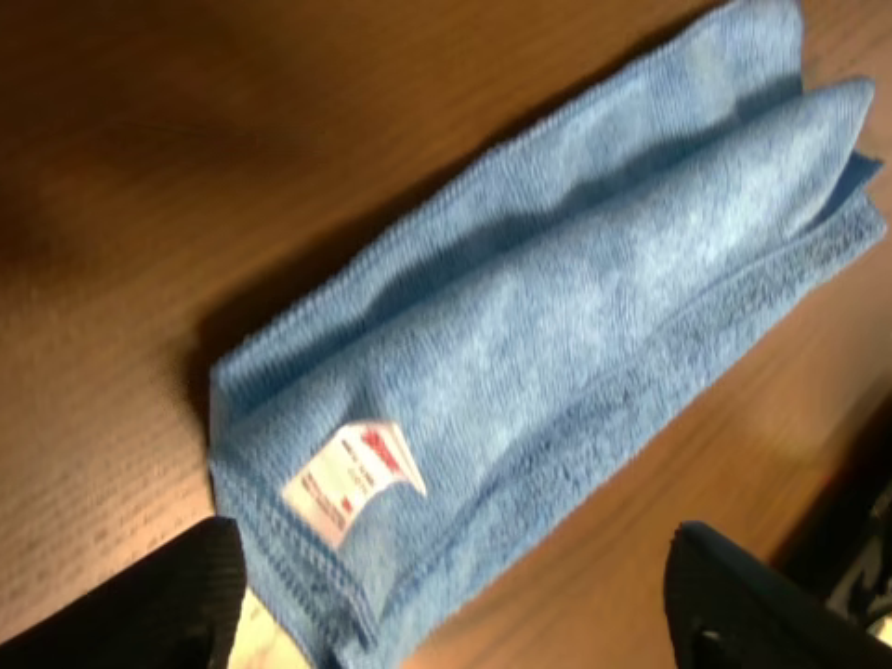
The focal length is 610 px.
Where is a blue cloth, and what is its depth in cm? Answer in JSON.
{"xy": [532, 322], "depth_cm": 18.9}
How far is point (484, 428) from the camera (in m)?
0.190
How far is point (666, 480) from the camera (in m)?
0.268
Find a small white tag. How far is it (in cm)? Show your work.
Location: (363, 461)
Opposite edges: (296, 512), (406, 447)
Span in pixels = sqrt((406 - 296)^2 + (512 - 447)^2) = 128 px
Physical span ≈ 3.4 cm
Depth = focal length * physical span / span in pixels = 610 * 3.4 / 128 = 16.2 cm
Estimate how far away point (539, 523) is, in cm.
20.9
